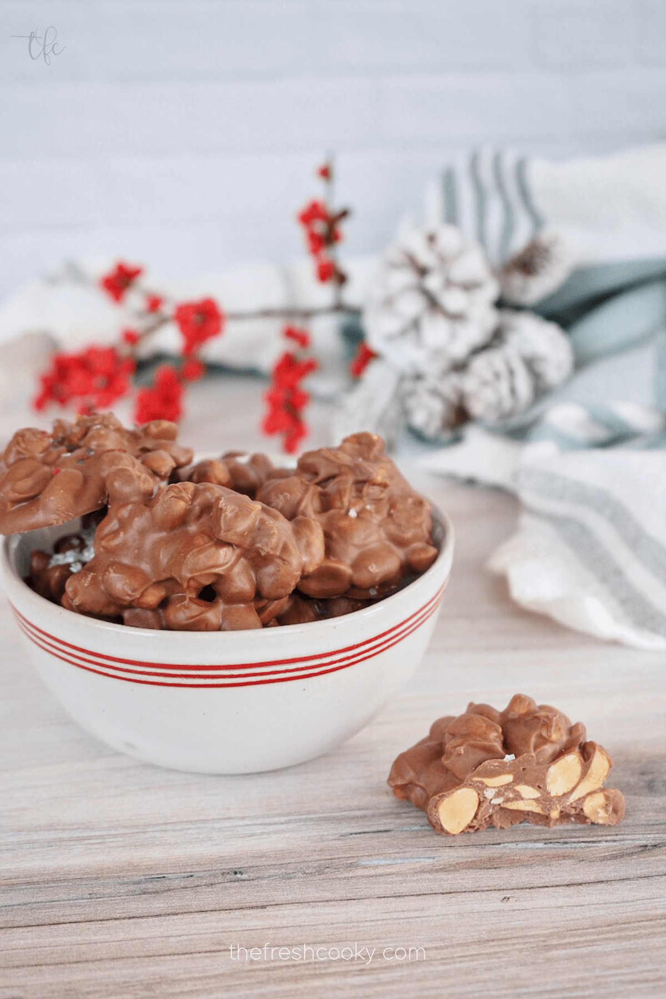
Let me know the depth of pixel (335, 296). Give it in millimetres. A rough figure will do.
About 628mm.
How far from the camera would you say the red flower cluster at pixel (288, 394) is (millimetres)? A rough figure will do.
About 533mm.
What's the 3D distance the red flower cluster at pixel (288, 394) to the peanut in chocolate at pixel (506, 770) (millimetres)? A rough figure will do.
About 272mm.
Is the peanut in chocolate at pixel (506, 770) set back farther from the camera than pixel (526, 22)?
No.
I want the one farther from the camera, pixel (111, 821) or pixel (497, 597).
Pixel (497, 597).
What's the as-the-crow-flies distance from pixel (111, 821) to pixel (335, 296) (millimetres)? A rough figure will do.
About 374mm.
